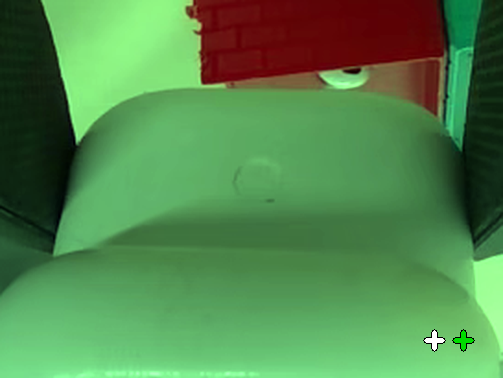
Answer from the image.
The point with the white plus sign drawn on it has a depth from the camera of 7.0 cm.
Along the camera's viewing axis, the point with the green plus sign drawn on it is 7.2 cm out.
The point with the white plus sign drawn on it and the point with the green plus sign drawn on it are 0.4 cm apart.
